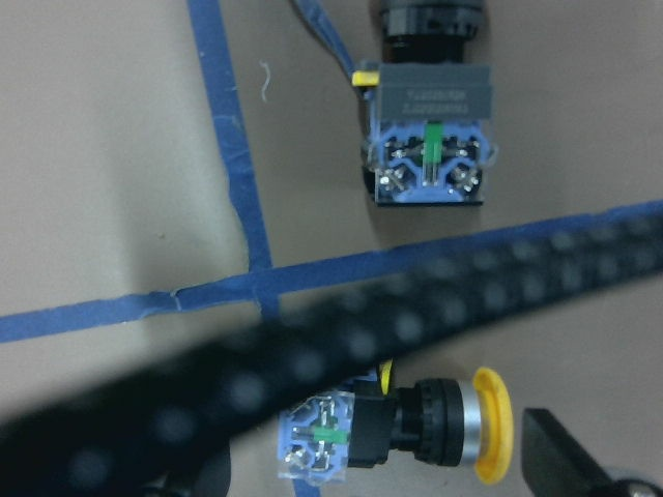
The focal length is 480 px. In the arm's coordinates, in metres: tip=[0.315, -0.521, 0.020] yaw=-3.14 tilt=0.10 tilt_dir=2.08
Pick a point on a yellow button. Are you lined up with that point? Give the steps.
Yellow button: pixel (425, 440)
Going straight down, the gripper lands at: (371, 422)
Offset right in the image ≈ 0.018 m
Offset up in the image ≈ -0.008 m
Image right, in the arm's axes = (cos(yaw), sin(yaw)) = (cos(-3.14), sin(-3.14)) = (-1.000, -0.002)
Image up, in the arm's axes = (-sin(yaw), cos(yaw)) = (0.002, -1.000)
Move = offset right × image right + offset up × image up = 0.018 × (-1.000, -0.002) + (-0.008) × (0.002, -1.000) = (-0.018, 0.008) m
New position = tip + move = (0.315, -0.521) + (-0.018, 0.008) = (0.297, -0.513) m
Length of the move = √((-0.018)² + 0.008²) = 0.01970 m
Lined up (within 0.02 m)? 0.01970 < 0.02, so yes
